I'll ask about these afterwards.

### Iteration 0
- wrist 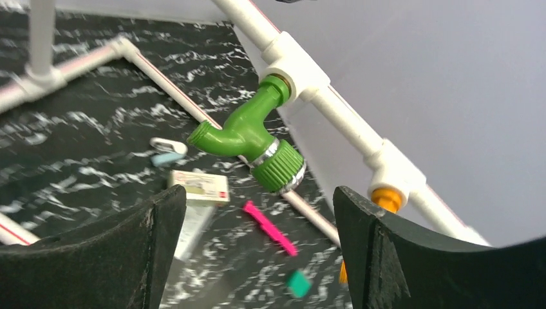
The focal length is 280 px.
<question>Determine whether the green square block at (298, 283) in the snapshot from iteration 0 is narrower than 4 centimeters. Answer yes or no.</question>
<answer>no</answer>

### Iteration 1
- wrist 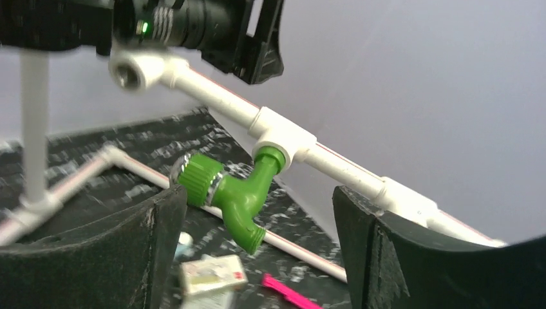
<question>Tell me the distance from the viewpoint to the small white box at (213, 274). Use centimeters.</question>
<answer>about 50 centimeters</answer>
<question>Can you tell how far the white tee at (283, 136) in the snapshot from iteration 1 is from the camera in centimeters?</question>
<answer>about 26 centimeters</answer>
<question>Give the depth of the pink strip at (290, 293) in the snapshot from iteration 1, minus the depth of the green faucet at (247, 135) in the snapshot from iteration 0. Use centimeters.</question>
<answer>37 centimeters</answer>
